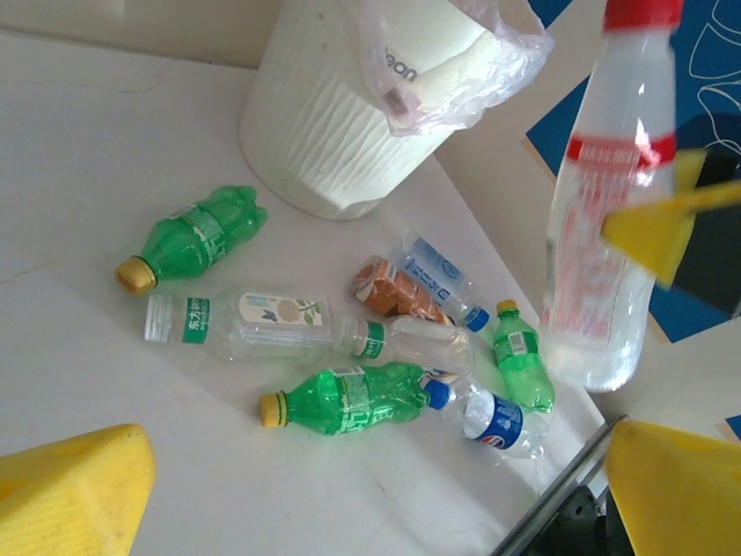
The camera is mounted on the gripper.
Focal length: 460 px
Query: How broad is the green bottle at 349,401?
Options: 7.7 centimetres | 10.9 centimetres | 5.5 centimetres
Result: 5.5 centimetres
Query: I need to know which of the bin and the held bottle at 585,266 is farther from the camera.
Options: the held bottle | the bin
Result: the bin
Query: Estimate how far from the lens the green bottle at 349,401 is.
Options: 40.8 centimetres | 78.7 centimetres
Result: 40.8 centimetres
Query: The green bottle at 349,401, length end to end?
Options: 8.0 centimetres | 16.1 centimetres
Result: 16.1 centimetres
